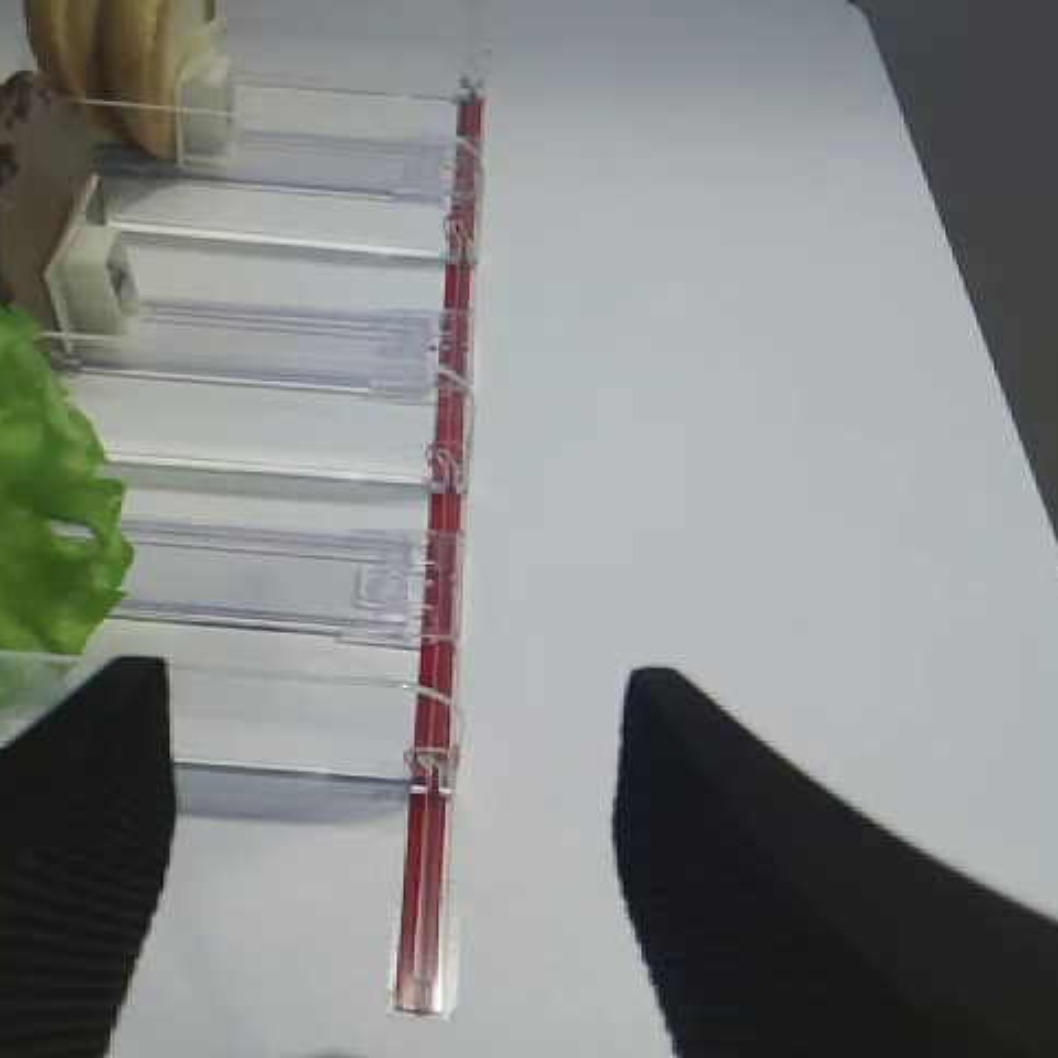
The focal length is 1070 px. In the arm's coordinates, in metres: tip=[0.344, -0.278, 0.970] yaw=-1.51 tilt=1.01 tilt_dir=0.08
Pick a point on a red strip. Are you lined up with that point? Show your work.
Red strip: at (419, 992)
Spot straight below the gripper: (421, 1025)
Offset right in the image ≈ 0.000 m
Offset up in the image ≈ 0.008 m
Image right, in the arm's axes = (cos(yaw), sin(yaw)) = (cos(-1.51), sin(-1.51)) = (0.061, -0.998)
Image up, in the arm's axes = (-sin(yaw), cos(yaw)) = (0.998, 0.061)
Move = offset right * image right + offset up * image up = 0.000 * (0.061, -0.998) + 0.008 * (0.998, 0.061) = (0.008, 0.000) m
New position = tip + move = (0.344, -0.278) + (0.008, 0.000) = (0.352, -0.278) m
Distance to move = sqrt(0.008^2 + 0.000^2) = 0.008 m
Lined up (within 0.02 m)? 0.008 < 0.02, so yes
